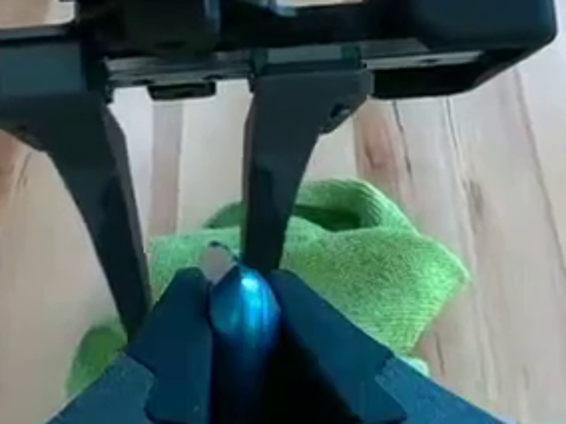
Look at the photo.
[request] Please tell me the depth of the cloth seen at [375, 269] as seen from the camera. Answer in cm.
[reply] 27.4 cm
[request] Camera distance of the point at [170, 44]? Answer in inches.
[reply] 6.3 in
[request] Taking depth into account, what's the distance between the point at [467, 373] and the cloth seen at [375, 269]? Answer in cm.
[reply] 7.0 cm
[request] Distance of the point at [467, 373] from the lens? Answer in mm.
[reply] 302 mm
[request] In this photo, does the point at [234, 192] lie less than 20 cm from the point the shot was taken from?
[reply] no
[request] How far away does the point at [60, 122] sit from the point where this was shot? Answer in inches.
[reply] 6.1 in
